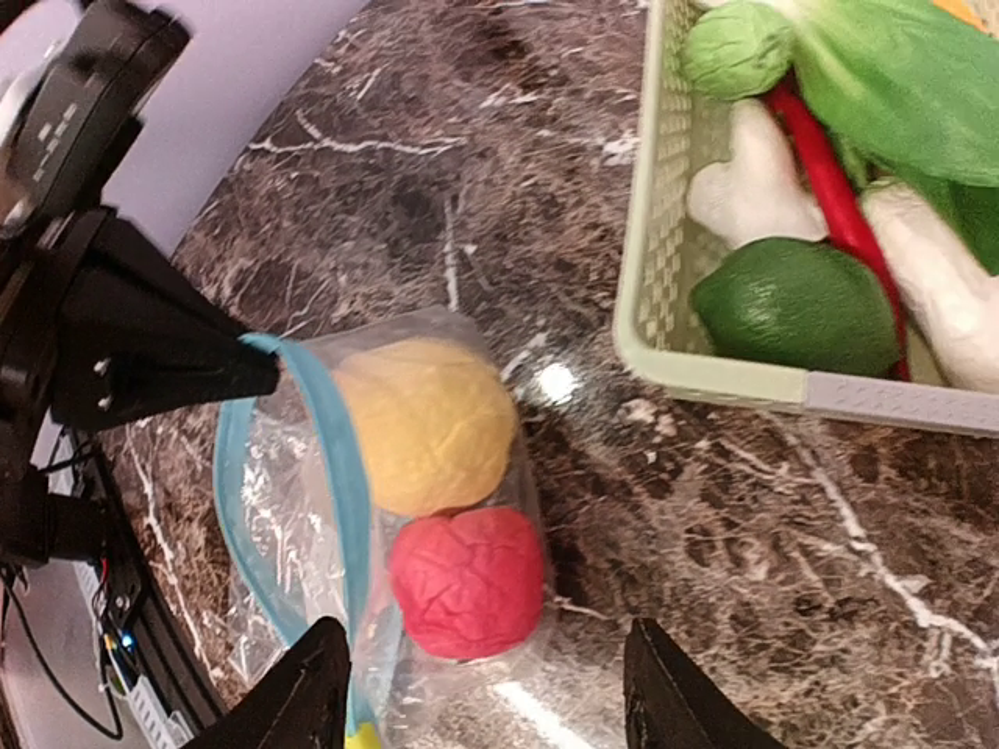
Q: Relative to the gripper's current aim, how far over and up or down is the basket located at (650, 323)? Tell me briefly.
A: About 5.9 centimetres to the right and 2.3 centimetres up.
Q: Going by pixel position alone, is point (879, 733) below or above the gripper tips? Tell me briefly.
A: Point (879, 733) appears below the gripper tips in the 2D image.
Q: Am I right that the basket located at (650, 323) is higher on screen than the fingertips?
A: Yes.
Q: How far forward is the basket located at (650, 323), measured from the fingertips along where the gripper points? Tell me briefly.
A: 11.6 centimetres from the fingertips.
